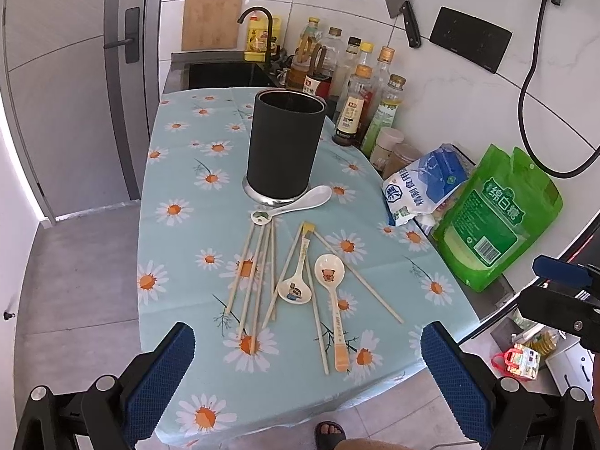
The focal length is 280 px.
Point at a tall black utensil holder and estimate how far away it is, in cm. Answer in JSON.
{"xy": [287, 121], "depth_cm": 34.5}
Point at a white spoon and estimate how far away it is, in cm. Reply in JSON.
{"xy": [318, 194], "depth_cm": 46.2}
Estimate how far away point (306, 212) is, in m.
0.456
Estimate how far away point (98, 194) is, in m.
1.313
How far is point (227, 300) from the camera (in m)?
0.327
